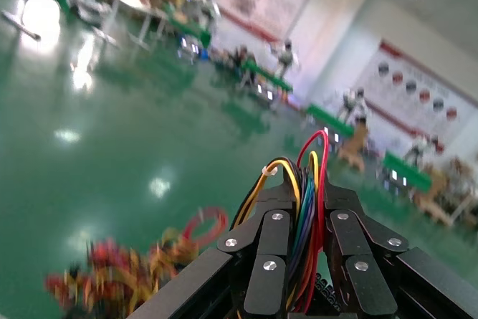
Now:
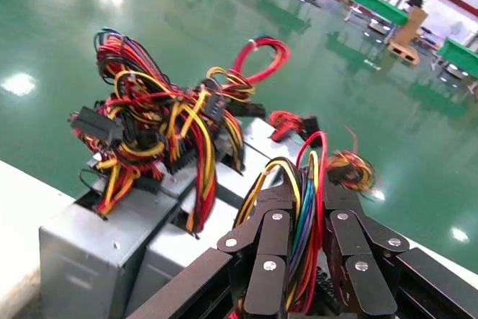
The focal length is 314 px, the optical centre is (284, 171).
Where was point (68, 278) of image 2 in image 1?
out of view
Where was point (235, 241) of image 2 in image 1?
on the gripper
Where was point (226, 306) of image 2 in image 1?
on the gripper
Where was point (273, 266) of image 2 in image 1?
on the gripper
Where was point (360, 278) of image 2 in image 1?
on the gripper
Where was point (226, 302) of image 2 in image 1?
on the gripper
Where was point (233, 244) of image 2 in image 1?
on the gripper
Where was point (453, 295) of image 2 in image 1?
on the gripper
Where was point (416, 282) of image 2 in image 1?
on the gripper
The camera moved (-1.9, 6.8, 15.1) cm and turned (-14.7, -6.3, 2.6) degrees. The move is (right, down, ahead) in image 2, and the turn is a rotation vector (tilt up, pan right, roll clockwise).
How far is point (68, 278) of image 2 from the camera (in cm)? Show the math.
Same point in image 1: out of view, so can't triangulate
Depth ≈ 20.2 cm
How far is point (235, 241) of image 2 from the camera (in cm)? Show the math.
Same point in image 1: it moves with the camera, so can't triangulate
Depth ≈ 10.0 cm
